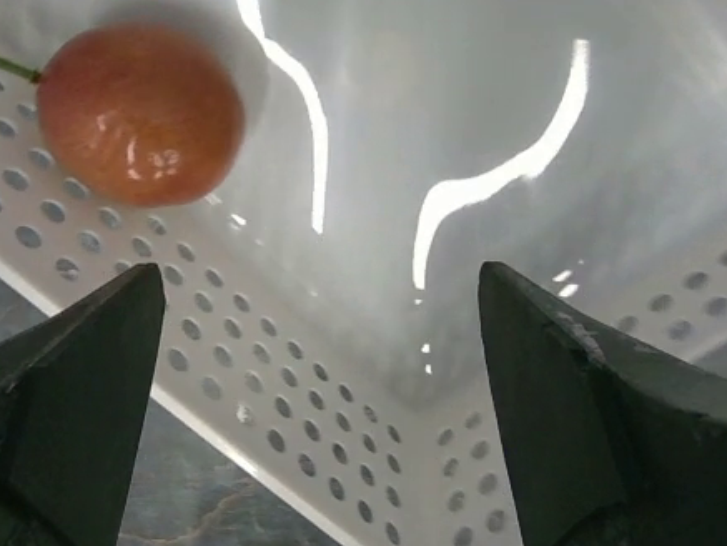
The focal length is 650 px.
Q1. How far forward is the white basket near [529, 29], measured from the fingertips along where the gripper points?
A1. ~4.1 inches.

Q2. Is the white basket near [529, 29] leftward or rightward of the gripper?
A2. Right.

